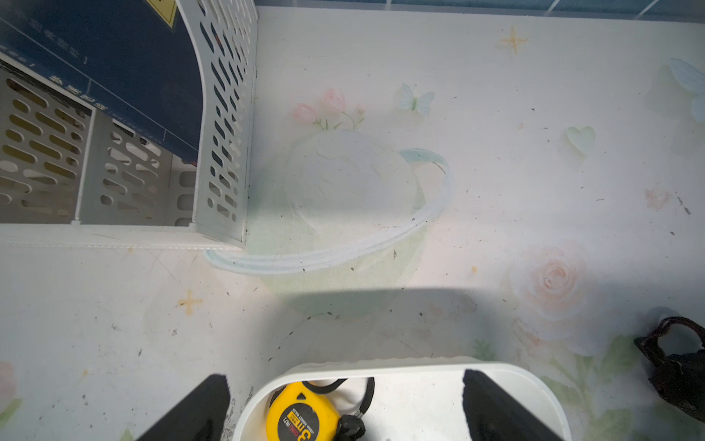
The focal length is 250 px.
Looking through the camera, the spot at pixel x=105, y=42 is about 15.5 centimetres away.
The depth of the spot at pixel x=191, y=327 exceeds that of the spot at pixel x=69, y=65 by 10.4 centimetres.
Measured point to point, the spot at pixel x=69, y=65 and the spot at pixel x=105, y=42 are 2.9 centimetres apart.
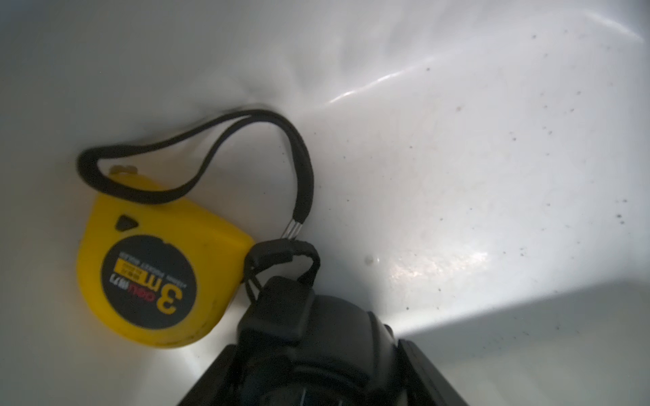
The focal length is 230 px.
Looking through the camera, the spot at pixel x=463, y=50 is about 8.0 centimetres away.
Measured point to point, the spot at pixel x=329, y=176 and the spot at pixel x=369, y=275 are 4.6 centimetres apart.
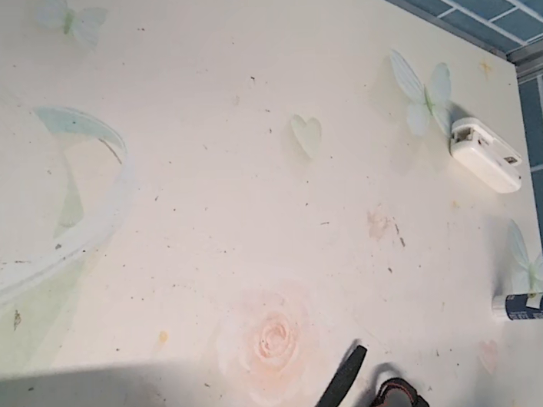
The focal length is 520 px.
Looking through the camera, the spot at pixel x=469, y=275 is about 55.0 centimetres away.
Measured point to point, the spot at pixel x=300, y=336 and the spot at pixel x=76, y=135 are 20.6 centimetres apart.
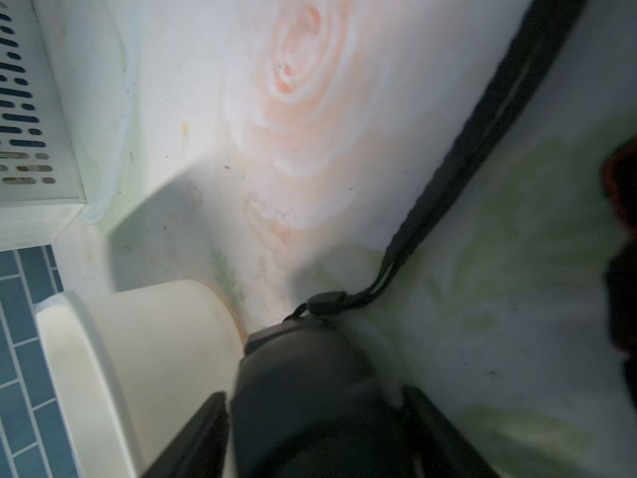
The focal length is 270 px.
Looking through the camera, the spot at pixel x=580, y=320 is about 6.6 centimetres away.
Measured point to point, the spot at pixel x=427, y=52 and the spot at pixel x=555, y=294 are 6.7 centimetres apart.
